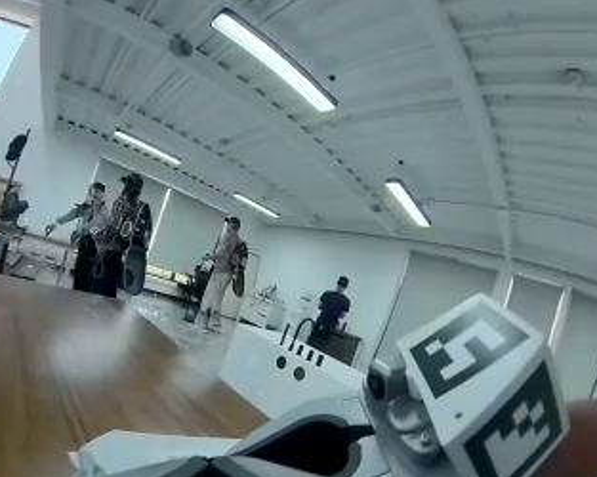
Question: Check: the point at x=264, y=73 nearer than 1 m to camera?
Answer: No.

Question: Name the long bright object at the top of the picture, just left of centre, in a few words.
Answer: a ceiling light

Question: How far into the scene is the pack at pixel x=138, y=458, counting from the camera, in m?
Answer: 0.15 m.

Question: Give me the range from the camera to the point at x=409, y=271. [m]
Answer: 4.95 m.

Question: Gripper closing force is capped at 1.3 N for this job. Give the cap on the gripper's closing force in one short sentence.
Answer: The closing force is capped at 1.3 N.

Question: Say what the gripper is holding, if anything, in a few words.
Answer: nothing visible

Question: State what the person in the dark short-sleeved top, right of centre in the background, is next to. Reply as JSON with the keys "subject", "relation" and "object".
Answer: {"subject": "person in dark top", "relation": "next to", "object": "brown cabinet or counter"}

